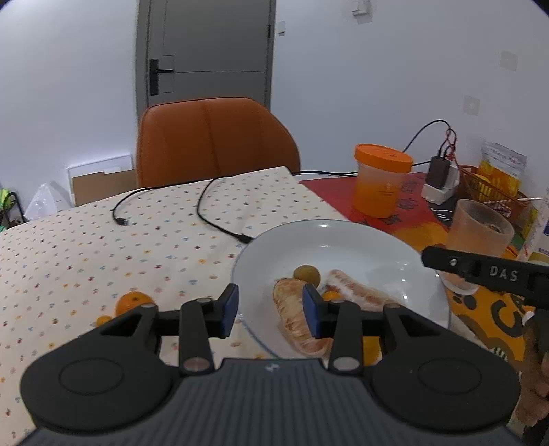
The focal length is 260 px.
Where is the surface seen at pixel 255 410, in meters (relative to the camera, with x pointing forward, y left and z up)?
(0.044, 0.003, -0.038)

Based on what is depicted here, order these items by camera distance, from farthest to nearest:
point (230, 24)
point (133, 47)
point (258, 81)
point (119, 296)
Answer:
point (258, 81)
point (230, 24)
point (133, 47)
point (119, 296)

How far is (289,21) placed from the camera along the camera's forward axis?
1.163m

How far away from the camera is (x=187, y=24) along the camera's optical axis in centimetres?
111.1

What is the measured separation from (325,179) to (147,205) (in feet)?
1.193

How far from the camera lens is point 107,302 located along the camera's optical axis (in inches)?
8.58

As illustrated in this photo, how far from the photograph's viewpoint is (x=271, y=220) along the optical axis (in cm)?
37.4

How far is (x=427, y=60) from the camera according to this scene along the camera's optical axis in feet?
1.889

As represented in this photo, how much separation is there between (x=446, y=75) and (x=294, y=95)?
3.125ft

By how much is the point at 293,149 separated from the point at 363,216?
38.7cm

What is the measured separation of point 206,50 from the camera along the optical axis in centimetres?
125.8

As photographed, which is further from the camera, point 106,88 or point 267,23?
point 267,23

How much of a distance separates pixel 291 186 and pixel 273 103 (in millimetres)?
1324

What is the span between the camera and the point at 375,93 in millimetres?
834

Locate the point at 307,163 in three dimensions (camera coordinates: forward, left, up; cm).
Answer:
(139.4, -20.1, 37.1)

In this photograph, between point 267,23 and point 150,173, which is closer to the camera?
point 150,173

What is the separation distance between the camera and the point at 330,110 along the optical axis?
1.108m

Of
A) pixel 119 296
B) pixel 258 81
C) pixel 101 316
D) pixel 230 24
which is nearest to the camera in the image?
pixel 101 316

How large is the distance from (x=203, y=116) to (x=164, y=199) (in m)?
0.316

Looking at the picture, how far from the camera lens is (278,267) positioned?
26.2cm

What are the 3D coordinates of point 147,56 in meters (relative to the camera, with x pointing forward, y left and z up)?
(1.116, 0.736, 1.022)

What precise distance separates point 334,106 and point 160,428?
1250 mm
